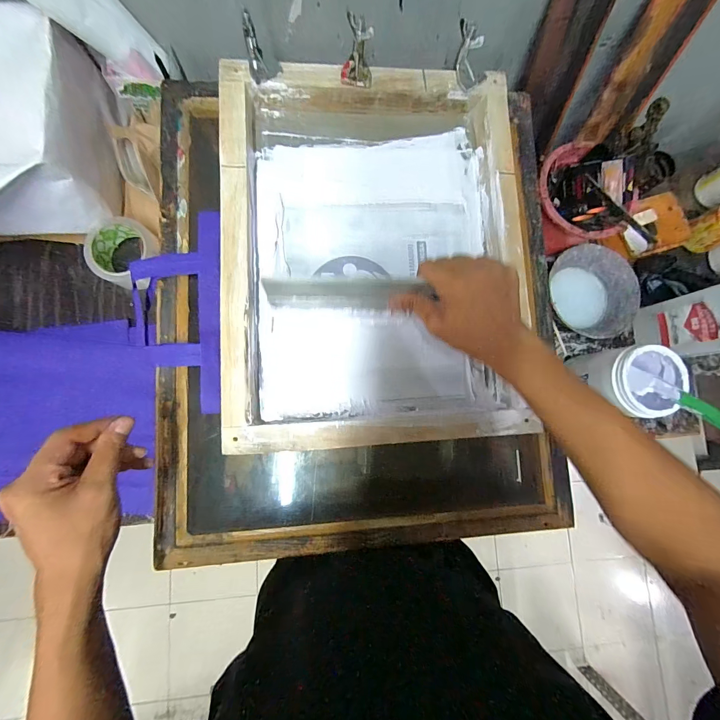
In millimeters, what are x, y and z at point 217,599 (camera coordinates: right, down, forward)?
(-534, 898, 1270)

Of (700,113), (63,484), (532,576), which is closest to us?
(63,484)

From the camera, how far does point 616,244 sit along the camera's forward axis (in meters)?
0.614

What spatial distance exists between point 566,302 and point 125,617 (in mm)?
1582

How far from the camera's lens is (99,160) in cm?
50.2

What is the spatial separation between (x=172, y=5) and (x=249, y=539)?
2.402 feet

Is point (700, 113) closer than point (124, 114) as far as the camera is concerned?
No

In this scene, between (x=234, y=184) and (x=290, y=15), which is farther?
(x=290, y=15)

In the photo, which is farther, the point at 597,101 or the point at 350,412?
the point at 597,101

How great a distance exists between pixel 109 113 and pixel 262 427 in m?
0.576

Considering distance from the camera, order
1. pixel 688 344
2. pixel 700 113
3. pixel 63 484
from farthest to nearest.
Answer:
pixel 700 113, pixel 688 344, pixel 63 484

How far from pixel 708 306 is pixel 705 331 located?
0.128 ft

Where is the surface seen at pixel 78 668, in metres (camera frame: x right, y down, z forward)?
(-0.215, 0.236, 0.259)

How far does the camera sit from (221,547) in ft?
1.271

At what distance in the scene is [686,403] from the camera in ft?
1.498

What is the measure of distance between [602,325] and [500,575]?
1142 millimetres

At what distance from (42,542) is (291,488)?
0.299 m

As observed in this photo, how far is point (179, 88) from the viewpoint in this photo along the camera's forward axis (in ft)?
1.424

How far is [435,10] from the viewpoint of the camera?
478 millimetres

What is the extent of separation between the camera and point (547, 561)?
130.2cm

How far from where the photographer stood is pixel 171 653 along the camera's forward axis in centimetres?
117.0

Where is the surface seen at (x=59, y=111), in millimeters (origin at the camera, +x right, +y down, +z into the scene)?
(-382, -315, 430)

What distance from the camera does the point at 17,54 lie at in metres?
0.430
